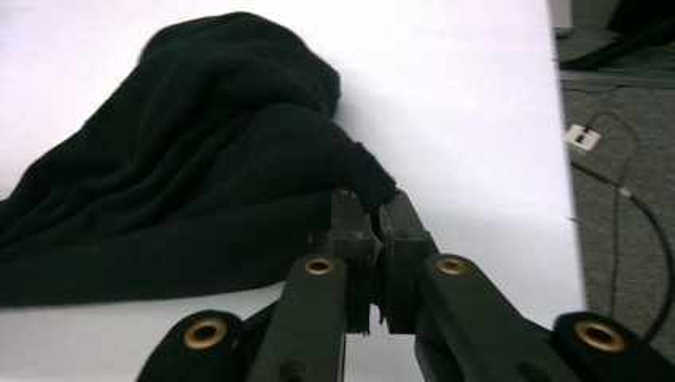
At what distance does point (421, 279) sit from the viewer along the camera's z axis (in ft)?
0.24

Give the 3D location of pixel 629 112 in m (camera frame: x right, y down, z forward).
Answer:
(0.818, -0.218, 0.959)

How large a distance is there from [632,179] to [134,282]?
1.08m

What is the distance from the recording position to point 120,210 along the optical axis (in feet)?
0.62

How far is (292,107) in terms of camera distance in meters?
0.17

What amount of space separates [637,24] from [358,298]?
1.38 m

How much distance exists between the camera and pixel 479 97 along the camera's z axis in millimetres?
222

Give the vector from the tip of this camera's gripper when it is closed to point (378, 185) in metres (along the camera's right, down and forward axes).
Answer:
(0.005, -0.008, 0.004)

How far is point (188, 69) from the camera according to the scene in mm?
176

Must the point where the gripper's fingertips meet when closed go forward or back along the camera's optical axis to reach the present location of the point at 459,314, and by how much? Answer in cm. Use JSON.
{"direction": "back", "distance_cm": 5.6}

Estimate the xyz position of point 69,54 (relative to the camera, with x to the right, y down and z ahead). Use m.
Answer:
(-0.264, -0.134, 0.339)

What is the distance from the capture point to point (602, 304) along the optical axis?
724 mm

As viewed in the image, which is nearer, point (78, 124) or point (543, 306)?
point (543, 306)

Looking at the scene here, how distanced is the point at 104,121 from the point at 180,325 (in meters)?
0.19

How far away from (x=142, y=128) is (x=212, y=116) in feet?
0.14

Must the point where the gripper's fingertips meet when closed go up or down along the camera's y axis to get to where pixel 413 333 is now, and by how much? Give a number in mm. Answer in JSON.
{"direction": "down", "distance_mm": 26}

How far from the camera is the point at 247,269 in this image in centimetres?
16.2

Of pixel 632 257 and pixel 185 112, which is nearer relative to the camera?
pixel 185 112

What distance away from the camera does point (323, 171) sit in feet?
0.45

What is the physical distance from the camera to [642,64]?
104.3 cm

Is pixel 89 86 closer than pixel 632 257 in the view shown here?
Yes

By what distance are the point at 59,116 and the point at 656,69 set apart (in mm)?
1426

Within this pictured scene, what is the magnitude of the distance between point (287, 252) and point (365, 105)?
0.12 meters

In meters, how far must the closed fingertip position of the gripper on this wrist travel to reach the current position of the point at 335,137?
0.04

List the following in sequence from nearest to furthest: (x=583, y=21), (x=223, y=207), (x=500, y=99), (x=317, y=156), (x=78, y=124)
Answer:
(x=317, y=156) → (x=223, y=207) → (x=500, y=99) → (x=78, y=124) → (x=583, y=21)

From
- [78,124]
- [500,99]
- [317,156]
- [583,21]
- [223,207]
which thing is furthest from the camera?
[583,21]

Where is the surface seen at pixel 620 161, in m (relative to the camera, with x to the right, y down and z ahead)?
(0.727, -0.074, 0.881)
